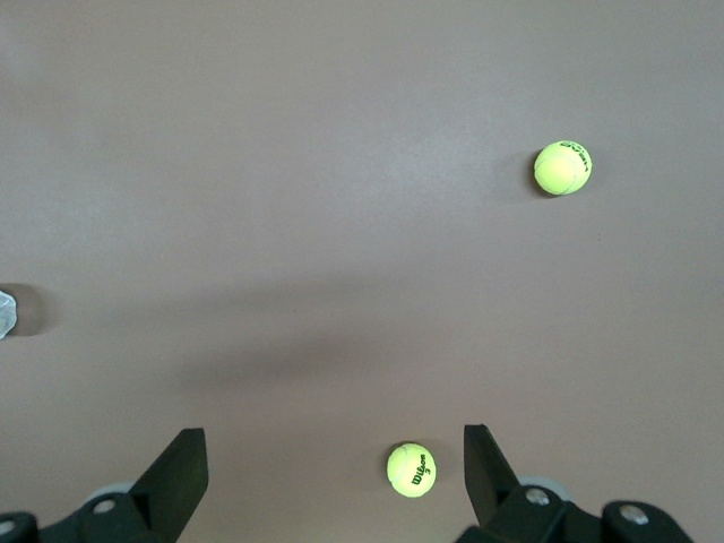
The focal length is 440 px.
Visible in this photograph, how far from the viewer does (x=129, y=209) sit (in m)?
0.601

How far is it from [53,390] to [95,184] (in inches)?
12.22

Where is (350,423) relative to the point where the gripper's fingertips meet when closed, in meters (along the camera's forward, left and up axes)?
(0.477, 0.011, -0.161)

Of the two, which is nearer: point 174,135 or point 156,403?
point 174,135

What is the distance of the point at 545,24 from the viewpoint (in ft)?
1.843

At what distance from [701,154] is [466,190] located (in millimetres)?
318

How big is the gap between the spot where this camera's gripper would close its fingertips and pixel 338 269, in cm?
45.1

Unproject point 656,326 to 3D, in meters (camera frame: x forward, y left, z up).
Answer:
(0.615, -0.414, -0.075)

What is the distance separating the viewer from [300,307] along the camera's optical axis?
61.8cm

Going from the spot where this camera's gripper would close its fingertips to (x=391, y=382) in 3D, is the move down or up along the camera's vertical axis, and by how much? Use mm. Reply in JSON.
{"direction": "down", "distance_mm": 98}

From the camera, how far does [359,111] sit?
22.83 inches

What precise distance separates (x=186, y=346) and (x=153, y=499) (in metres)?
0.547

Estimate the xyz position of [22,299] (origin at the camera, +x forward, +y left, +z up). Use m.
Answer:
(0.619, 0.489, -0.037)

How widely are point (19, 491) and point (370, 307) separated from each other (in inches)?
23.78

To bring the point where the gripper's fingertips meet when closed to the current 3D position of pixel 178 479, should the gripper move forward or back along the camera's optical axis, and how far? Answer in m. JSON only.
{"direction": "back", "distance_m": 0.038}

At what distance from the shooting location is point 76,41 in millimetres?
571

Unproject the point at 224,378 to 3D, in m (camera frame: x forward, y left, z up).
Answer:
(0.633, 0.203, -0.153)

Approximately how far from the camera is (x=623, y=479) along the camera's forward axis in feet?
2.125

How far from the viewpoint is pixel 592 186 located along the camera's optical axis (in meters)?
0.589

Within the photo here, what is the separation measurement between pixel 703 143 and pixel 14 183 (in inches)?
36.86

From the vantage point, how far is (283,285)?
61.4 cm

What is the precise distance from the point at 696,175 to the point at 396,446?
560mm

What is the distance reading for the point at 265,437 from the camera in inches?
25.40

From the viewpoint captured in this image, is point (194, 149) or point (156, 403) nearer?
point (194, 149)

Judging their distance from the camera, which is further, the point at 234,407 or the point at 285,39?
the point at 234,407
